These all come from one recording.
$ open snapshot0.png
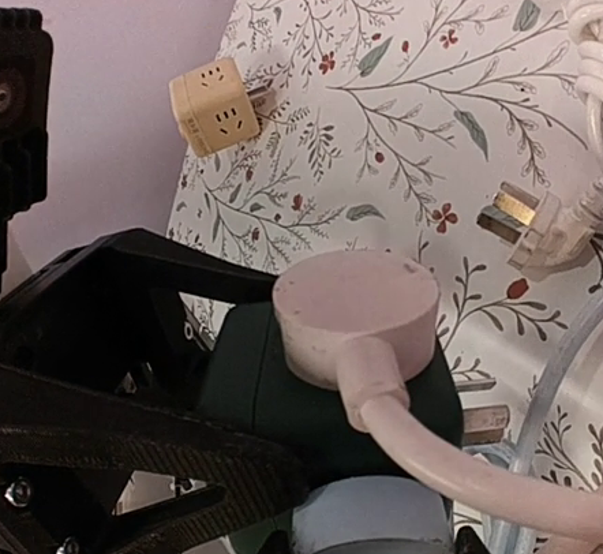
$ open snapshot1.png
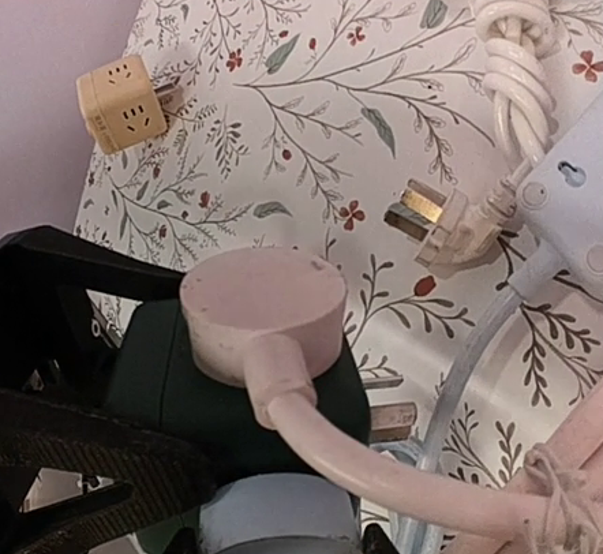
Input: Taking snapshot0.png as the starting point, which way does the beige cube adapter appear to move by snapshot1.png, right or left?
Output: left
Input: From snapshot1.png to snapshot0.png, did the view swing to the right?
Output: no
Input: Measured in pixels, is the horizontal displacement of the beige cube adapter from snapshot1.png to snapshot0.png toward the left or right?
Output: right
